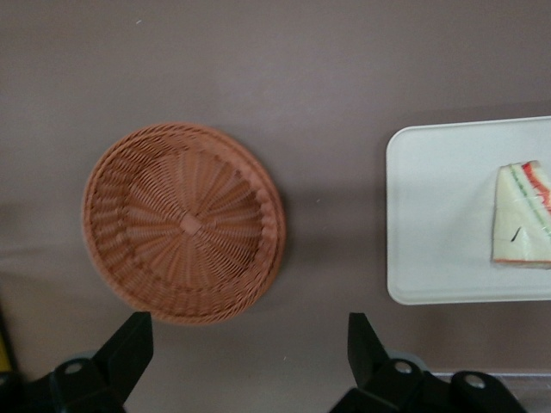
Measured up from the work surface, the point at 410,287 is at 0.0 cm.
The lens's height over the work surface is 49.1 cm.
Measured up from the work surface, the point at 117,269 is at 4.1 cm.
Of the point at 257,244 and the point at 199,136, the point at 257,244 is lower.
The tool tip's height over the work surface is 34.4 cm.
